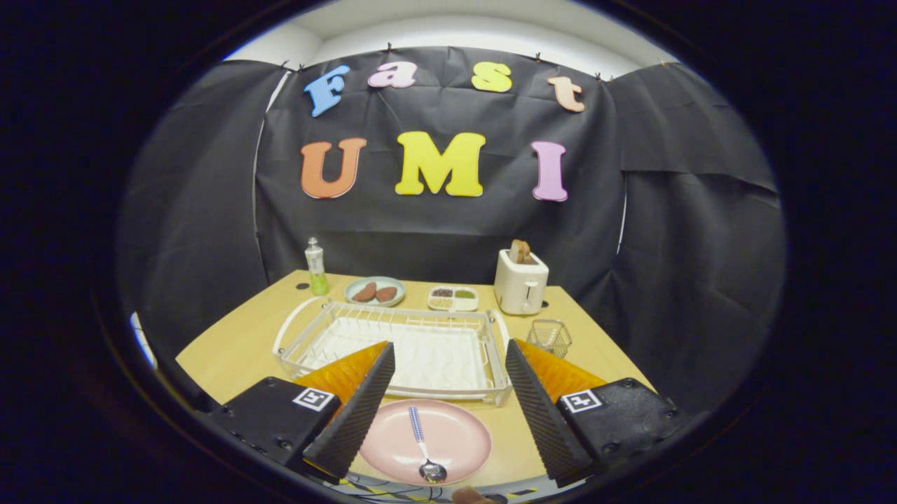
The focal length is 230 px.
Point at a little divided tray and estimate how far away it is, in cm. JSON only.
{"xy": [453, 298], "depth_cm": 70.1}
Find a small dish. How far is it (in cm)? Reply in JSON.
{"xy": [375, 291], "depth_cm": 69.5}
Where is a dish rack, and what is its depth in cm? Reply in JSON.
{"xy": [430, 353], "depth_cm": 44.3}
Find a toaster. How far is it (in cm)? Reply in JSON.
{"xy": [520, 282], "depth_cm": 60.5}
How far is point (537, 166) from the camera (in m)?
0.818
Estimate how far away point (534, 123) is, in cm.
76.6
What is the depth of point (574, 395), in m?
0.066
